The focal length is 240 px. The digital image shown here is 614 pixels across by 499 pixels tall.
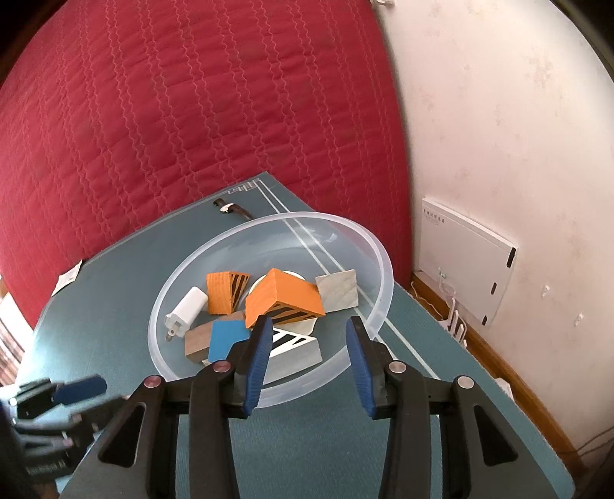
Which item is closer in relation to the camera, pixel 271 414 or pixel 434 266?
pixel 271 414

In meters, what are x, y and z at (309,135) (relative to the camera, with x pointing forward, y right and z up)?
(0.585, -0.001, 0.345)

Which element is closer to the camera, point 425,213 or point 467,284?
point 467,284

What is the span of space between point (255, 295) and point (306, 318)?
0.138 ft

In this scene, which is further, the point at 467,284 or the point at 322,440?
the point at 467,284

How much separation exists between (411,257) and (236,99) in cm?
92.1

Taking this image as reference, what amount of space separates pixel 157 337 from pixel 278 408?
119 millimetres

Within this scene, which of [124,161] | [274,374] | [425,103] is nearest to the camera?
[274,374]

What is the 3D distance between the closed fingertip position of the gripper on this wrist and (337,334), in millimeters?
56

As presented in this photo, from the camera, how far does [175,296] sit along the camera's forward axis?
0.719 ft

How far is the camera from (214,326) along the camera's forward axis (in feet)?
0.558

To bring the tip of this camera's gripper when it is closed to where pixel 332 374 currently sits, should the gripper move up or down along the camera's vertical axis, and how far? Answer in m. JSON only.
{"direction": "down", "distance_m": 0.028}

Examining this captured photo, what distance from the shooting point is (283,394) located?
0.117 meters

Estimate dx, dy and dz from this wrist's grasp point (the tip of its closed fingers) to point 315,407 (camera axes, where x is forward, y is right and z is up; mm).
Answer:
(7, 3, -61)

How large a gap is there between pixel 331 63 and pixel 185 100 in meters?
0.408

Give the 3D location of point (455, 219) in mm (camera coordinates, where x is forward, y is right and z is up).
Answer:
(662, 481, 136)

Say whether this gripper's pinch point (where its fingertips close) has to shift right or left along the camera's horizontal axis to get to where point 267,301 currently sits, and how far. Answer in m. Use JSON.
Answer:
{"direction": "left", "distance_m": 0.029}

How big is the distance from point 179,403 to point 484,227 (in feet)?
2.573

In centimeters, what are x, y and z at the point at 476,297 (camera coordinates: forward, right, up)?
(67.3, 58.7, -12.9)

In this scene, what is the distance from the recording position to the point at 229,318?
19.2cm

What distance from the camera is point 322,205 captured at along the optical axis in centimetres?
70.2

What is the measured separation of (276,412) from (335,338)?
0.238 feet

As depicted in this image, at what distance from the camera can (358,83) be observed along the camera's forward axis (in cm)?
54.6

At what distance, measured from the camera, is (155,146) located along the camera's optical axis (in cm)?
44.7

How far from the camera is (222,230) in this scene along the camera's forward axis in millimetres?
374

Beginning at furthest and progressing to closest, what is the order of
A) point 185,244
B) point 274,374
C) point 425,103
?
point 425,103, point 185,244, point 274,374

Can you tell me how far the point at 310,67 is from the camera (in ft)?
1.571
